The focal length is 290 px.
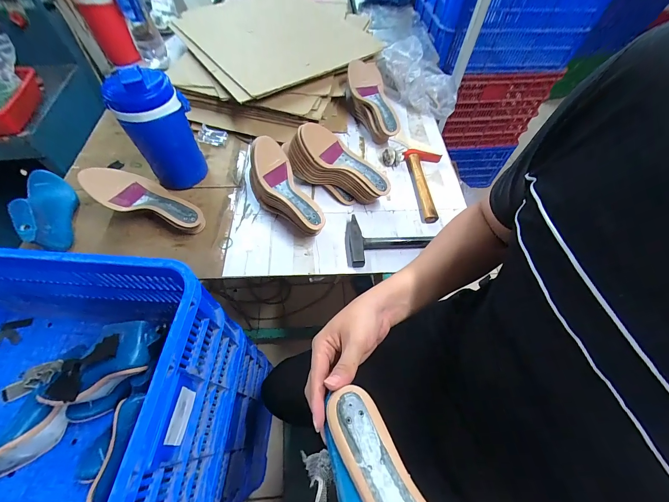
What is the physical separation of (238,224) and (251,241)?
0.199 feet

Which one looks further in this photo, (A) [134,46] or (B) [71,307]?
(A) [134,46]

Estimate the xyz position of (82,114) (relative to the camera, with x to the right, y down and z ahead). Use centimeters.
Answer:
(-95.5, -51.6, 109.7)

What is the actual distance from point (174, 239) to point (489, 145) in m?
1.61

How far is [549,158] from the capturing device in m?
0.26

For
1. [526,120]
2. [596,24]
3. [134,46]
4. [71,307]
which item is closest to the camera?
[71,307]

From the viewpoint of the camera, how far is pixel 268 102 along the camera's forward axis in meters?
0.78

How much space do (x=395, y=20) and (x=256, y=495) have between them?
1989mm

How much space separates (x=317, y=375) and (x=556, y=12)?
5.128 ft

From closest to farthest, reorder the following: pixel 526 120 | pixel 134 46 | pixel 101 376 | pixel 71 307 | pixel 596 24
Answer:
pixel 101 376 → pixel 71 307 → pixel 134 46 → pixel 596 24 → pixel 526 120

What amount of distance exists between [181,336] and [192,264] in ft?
0.73

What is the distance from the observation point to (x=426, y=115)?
89.0 centimetres

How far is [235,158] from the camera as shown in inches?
31.35

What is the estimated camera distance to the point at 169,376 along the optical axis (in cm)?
39.1

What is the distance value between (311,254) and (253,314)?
866 mm

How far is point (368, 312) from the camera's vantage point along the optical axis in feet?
1.18

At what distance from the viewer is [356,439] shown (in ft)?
0.87

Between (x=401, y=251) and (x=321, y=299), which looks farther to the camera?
(x=321, y=299)

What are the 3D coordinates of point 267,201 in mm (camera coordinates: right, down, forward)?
(-153, -113, 658)

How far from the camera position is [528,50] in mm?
1209

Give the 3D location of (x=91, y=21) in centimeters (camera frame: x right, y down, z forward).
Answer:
(-80.4, -75.9, 95.9)

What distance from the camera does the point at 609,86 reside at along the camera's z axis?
22.6 cm

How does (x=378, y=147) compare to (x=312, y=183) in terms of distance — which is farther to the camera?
(x=378, y=147)
